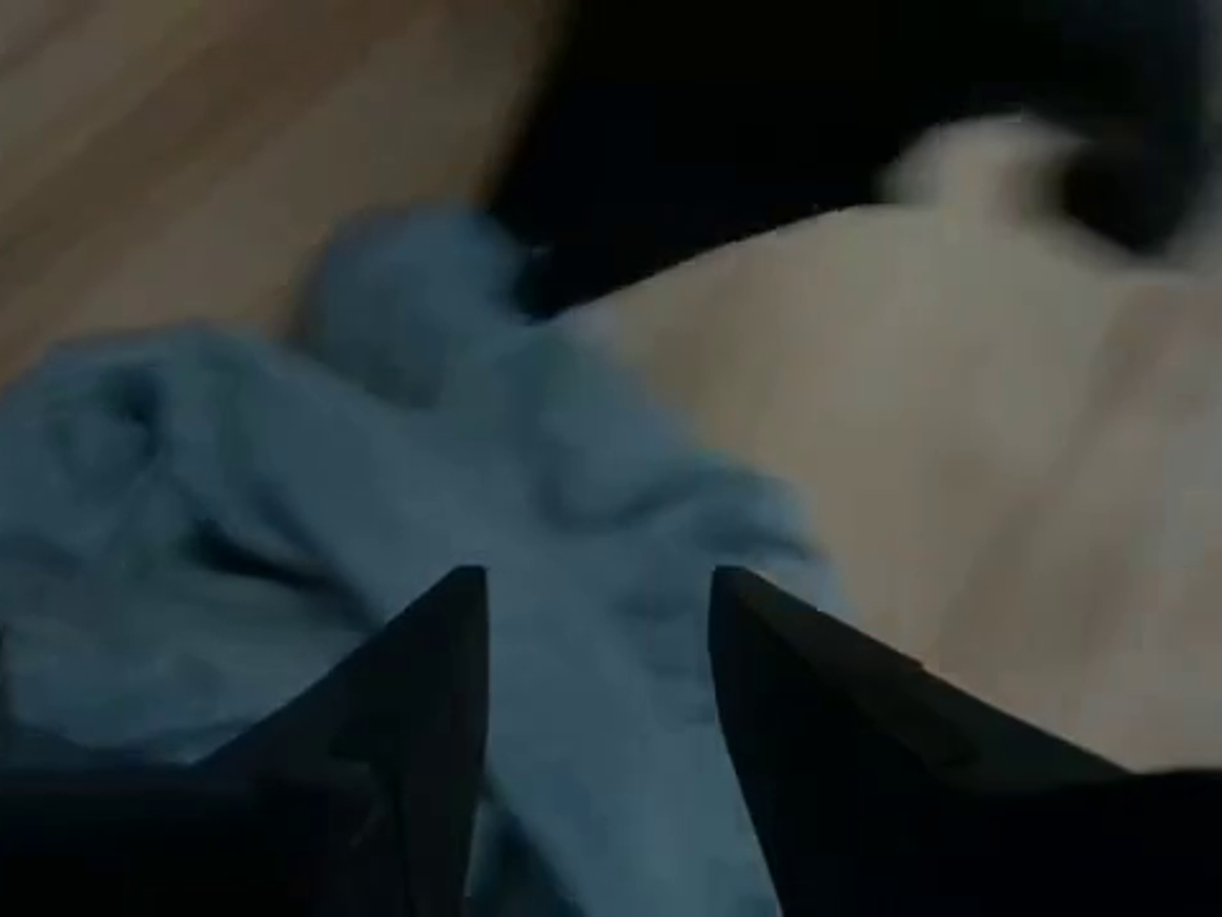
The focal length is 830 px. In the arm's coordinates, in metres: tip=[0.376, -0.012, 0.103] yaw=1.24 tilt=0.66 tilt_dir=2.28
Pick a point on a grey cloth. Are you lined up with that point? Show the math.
Grey cloth: pixel (217, 487)
Going straight down, the gripper lands at: (432, 624)
Offset right in the image: about -0.051 m
Offset up in the image: about 0.027 m
Image right, in the arm's axes = (cos(yaw), sin(yaw)) = (cos(1.24), sin(1.24)) = (0.325, 0.946)
Image up, in the arm's axes = (-sin(yaw), cos(yaw)) = (-0.946, 0.325)
Move = offset right * image right + offset up * image up = -0.051 * (0.325, 0.946) + 0.027 * (-0.946, 0.325) = (-0.042, -0.039) m
Target = tip + move = (0.376, -0.012) + (-0.042, -0.039) = (0.334, -0.051) m
Distance to move = sqrt((-0.042)^2 + (-0.039)^2) = 0.057 m
Lined up (within 0.02 m)? 0.057 >= 0.02, so no
